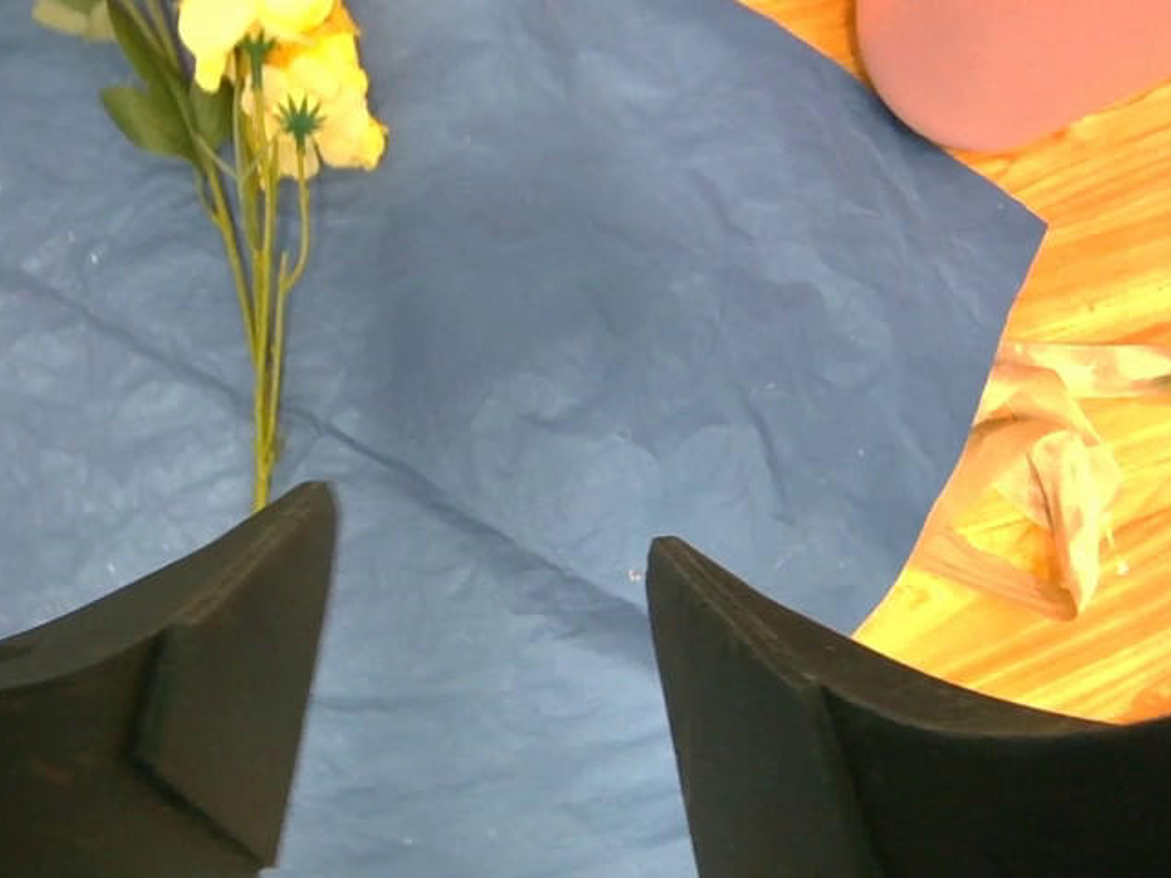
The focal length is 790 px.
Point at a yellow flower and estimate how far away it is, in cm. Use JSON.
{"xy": [311, 77], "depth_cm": 30.2}
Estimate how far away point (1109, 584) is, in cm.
40.3
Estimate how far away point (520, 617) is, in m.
0.360
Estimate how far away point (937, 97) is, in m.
0.343
